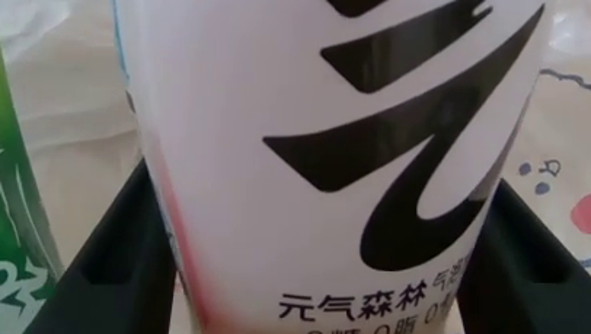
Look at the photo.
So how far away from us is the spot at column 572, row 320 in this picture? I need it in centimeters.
Maybe 7 cm.
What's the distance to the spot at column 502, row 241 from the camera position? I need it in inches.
Approximately 4 in.
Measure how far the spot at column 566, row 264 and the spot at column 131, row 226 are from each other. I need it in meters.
I get 0.08 m.
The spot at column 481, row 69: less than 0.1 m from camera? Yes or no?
Yes
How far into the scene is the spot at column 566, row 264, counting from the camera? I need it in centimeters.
Roughly 8 cm.
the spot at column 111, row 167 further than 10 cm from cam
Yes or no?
Yes
